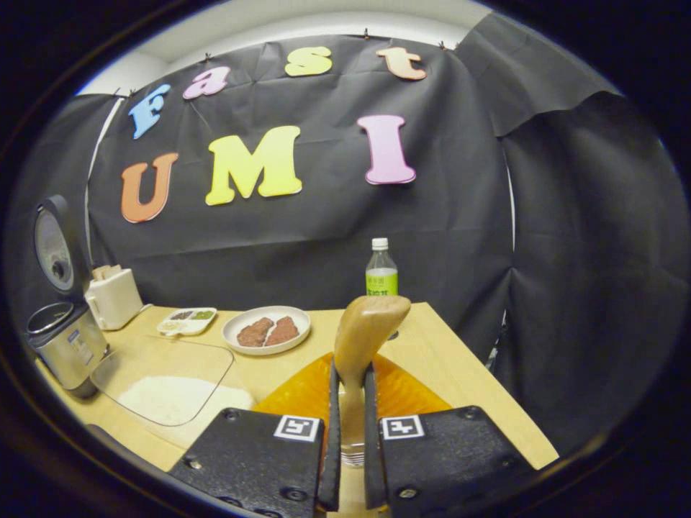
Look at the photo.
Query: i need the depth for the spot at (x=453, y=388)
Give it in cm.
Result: It's about 24.1 centimetres away.
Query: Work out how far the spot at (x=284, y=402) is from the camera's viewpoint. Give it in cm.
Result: Estimated at 7.6 centimetres.
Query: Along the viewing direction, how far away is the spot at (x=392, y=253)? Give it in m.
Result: It's 0.714 metres away.
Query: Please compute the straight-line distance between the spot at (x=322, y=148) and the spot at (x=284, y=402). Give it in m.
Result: Somewhere around 0.769 metres.
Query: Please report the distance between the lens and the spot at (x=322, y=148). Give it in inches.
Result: Close to 26.6 inches.
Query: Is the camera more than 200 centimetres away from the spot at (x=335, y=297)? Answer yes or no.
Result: no
